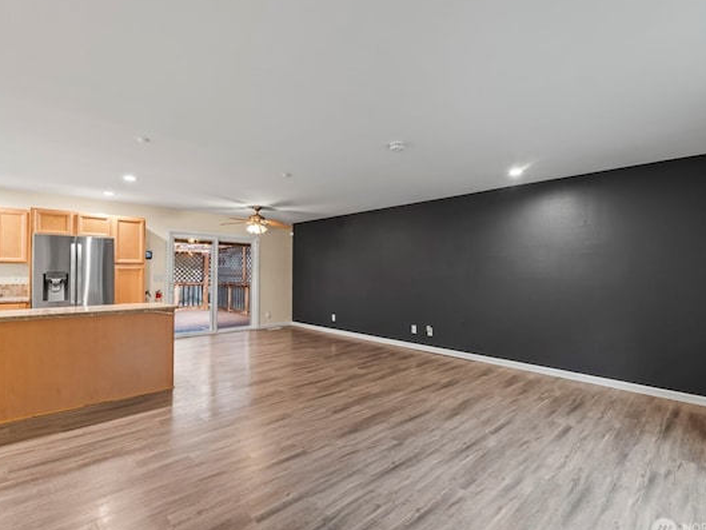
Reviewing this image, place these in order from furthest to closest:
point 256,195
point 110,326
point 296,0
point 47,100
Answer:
point 256,195 > point 110,326 > point 47,100 > point 296,0

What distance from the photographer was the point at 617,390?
391cm

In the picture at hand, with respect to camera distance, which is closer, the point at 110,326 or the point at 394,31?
the point at 394,31

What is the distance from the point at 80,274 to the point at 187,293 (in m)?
3.47

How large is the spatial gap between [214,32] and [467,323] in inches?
192

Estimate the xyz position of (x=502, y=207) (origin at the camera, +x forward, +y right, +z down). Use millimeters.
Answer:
(5002, 2164, -835)

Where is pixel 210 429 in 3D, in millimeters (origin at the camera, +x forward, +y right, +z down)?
(2820, -1191, 1365)

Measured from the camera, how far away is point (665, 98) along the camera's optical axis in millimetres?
2414

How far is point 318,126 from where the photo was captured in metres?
2.85

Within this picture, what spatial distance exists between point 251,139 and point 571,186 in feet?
12.8

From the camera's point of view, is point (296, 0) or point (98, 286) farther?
point (98, 286)

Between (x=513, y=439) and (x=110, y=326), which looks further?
(x=110, y=326)

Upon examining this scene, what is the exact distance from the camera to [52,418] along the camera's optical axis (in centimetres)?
300

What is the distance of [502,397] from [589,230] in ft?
7.61

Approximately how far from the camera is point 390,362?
16.6 feet

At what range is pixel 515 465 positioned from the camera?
2375 millimetres

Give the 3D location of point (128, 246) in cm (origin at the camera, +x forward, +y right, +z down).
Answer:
(561, -373, -31)

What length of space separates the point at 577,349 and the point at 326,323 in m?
4.74

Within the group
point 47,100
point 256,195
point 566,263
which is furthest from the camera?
point 256,195

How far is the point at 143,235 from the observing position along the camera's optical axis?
574 centimetres

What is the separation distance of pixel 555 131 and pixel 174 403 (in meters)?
4.36

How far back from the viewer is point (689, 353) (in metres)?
3.60

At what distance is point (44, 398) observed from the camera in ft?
9.97
